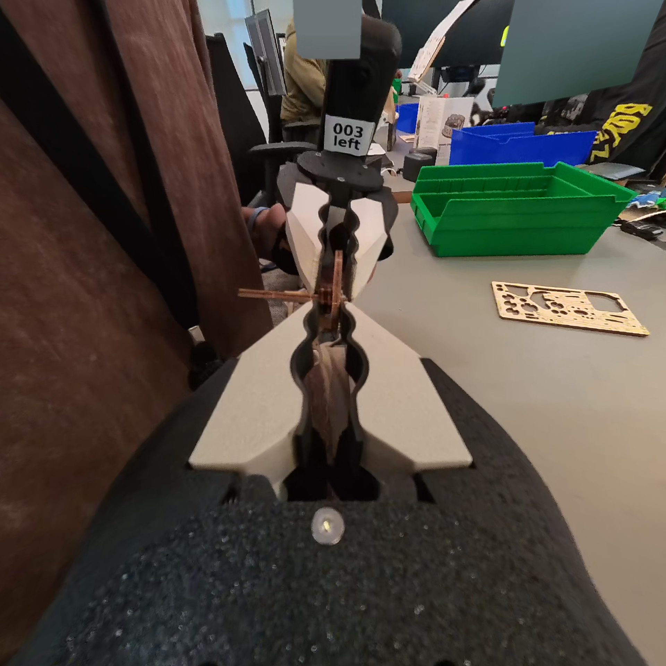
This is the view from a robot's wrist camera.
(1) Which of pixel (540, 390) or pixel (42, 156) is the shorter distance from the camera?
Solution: Pixel (42, 156)
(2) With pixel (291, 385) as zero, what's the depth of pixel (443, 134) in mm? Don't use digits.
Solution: Eight hundred seventy-three millimetres
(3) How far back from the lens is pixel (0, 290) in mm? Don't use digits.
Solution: Ninety-one millimetres
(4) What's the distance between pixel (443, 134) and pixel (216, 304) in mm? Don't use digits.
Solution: One thousand one hundred two millimetres
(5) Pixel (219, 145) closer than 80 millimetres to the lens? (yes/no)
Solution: No
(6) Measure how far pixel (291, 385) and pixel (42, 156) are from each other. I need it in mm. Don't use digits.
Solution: One hundred twenty-nine millimetres
